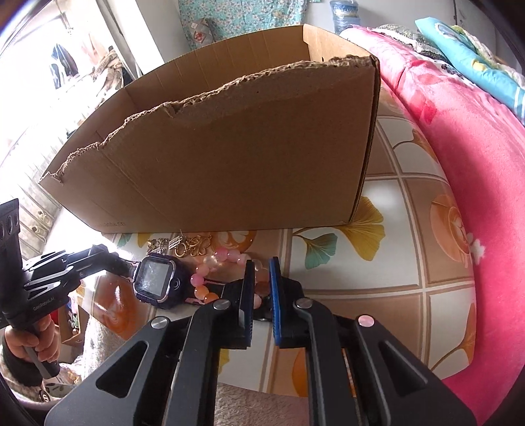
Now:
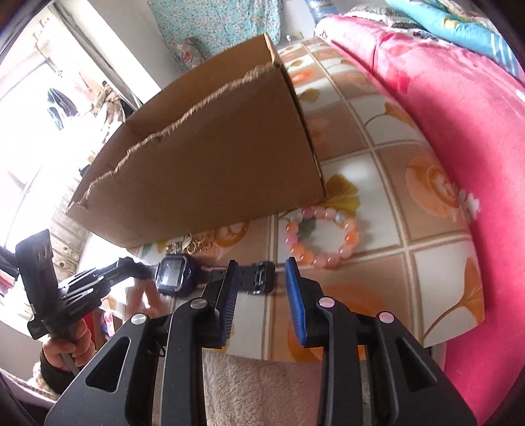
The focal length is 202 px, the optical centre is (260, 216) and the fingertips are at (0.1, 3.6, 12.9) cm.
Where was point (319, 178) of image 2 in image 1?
[355, 197]
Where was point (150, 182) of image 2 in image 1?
[147, 165]
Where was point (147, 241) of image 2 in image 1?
[126, 230]
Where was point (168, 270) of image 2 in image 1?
[150, 274]
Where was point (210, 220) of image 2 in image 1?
[210, 222]
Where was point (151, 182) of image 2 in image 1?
[148, 164]
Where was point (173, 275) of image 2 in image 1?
[156, 281]
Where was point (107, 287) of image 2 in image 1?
[77, 280]
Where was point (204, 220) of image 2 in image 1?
[203, 221]
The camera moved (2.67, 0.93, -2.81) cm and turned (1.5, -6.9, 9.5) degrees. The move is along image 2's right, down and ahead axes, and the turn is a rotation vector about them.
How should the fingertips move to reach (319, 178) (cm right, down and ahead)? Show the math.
Same point in image 1: (355, 197)
Lens distortion: small
With the camera's turn undone = (355, 197) rotated by (-1.5, 6.9, -9.5) degrees = (382, 183)
Disparity in x = 382 − 319 = 63 px
Pixels from centre = 382 − 260 = 122 px
Depth = (focal length × move right − pixels from centre × move ahead) ÷ disparity = (202 × 2.67 − 122 × (-2.81)) ÷ 63 = (539.34 − (-342.82)) ÷ 63 = 882.16 ÷ 63 = 14.0 cm
Right of the camera ≈ 4.3 cm
Down from the camera ≈ -2.8 cm
Offset = (right, down, depth) − fingertips = (4.3, -2.8, 14.0) − (0.1, 3.6, 12.9) = (4.2, -6.4, 1.1) cm
Between the fingers? no
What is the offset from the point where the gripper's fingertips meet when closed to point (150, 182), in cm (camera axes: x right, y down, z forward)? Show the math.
Same point in image 1: (147, 165)
Lens distortion: significant, but it mostly cancels in the depth
With the camera's turn undone = (147, 165) rotated by (-1.5, 6.9, -9.5) degrees = (172, 190)
Disparity in x = 172 − 150 = 22 px
Pixels from centre = 172 − 260 = -88 px
Depth = (focal length × move right − pixels from centre × move ahead) ÷ disparity = (202 × 2.67 − (-88) × (-2.81)) ÷ 22 = (539.34 − 247.28) ÷ 22 = 292.06 ÷ 22 = 13.3 cm
Right of the camera ≈ -8.1 cm
Down from the camera ≈ -2.5 cm
Offset = (right, down, depth) − fingertips = (-8.1, -2.5, 13.3) − (0.1, 3.6, 12.9) = (-8.2, -6.1, 0.4) cm
Between the fingers? no
